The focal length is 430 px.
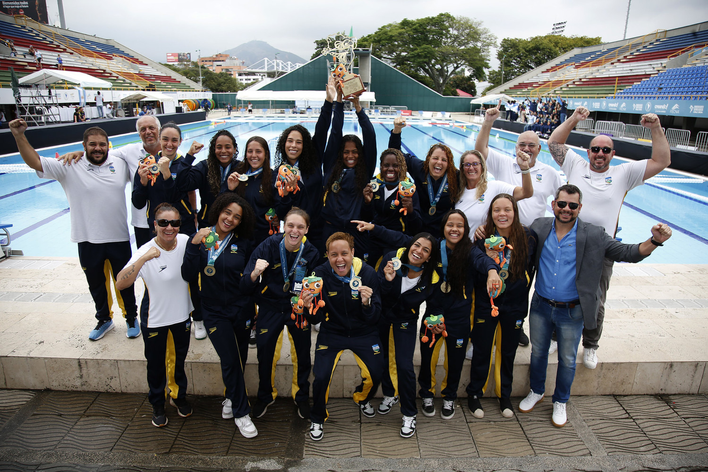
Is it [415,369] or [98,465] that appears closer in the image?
[98,465]

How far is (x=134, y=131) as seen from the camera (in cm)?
2170

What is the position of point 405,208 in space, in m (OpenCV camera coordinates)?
(0.42, -0.22, 3.47)

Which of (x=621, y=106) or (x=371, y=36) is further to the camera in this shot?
(x=371, y=36)

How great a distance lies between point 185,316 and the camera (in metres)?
3.07

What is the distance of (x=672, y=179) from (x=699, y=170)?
42.3 inches

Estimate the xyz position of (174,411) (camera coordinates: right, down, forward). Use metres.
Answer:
(-1.38, 1.36, 3.30)

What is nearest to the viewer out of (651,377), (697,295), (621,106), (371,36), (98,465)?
(98,465)

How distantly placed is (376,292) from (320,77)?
44.3 metres

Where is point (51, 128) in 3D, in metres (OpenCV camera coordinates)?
(-10.68, -3.79, 15.05)

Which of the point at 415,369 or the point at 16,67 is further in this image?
the point at 16,67

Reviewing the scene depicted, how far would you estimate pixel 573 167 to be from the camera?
3689 millimetres

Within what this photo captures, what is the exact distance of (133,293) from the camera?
3881mm

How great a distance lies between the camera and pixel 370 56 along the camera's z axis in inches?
1606

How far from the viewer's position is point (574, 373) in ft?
10.5

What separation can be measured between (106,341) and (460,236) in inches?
124

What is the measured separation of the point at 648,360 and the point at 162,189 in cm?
426

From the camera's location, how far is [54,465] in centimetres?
276

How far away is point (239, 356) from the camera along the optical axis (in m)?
3.10

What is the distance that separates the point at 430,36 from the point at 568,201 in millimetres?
52983

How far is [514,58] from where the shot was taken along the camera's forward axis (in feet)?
173

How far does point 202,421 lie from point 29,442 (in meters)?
1.13

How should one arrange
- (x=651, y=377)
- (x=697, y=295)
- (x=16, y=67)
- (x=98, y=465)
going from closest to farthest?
(x=98, y=465) < (x=651, y=377) < (x=697, y=295) < (x=16, y=67)
